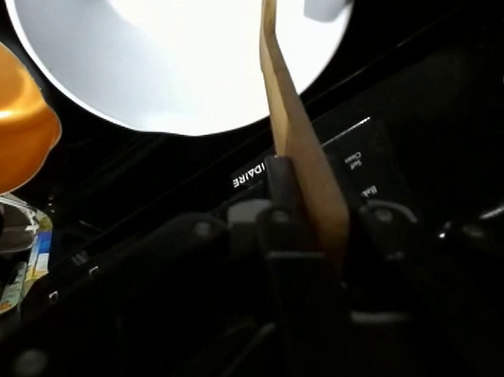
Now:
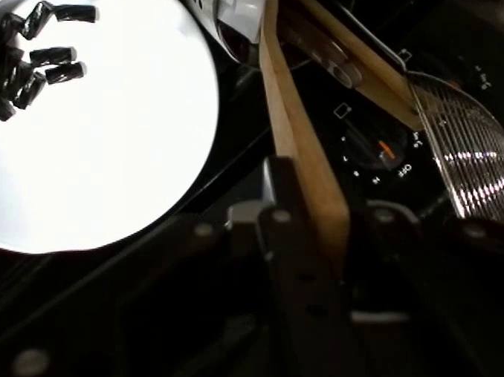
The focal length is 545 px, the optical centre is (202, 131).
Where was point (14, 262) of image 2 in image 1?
[131, 135]
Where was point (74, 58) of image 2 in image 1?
out of view
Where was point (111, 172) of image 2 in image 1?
[228, 60]
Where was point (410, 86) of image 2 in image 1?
out of view
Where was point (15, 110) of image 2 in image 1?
out of view
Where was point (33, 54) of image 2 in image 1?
out of view
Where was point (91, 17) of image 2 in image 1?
out of view
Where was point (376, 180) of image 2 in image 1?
out of view
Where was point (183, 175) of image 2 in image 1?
[304, 74]
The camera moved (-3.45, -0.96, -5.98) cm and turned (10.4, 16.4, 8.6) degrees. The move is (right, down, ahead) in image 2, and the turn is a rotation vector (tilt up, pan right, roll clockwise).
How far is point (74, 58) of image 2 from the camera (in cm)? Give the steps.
In image 1: out of view, so can't triangulate
Depth by eye ~ 57.3 cm
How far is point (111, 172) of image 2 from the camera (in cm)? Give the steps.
In image 1: (228, 60)
Lens distortion: small
Without the rotation = (228, 60) rotated by (-10.4, -16.4, -8.6) degrees = (66, 168)
Disparity in x = 66 - 111 = -45 px
Pixels from centre = 66 - 202 = -136 px
Depth = (focal length * move right - pixels from centre * move ahead) / disparity = (545 * (-3.45) - (-136) * (-5.98)) / (-45) = (-1880.25 - 813.28) / (-45) = -2693.53 / (-45) = 59.9 cm
